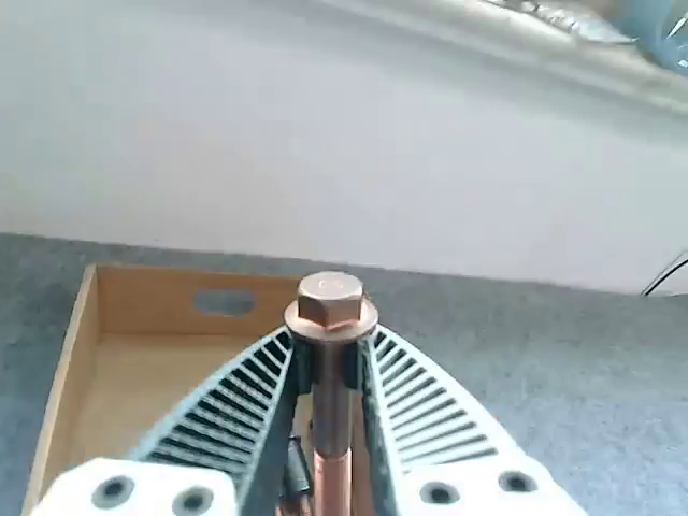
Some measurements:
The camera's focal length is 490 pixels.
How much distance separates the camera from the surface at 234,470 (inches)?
approx. 3.1 in

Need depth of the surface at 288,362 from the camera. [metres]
approx. 0.107 m

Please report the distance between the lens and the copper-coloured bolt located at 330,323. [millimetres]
approx. 111 mm

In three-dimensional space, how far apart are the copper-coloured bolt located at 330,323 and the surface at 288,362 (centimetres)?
approx. 1.3 cm

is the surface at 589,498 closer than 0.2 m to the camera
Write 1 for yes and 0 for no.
0

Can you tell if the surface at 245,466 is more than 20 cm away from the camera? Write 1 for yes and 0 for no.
0

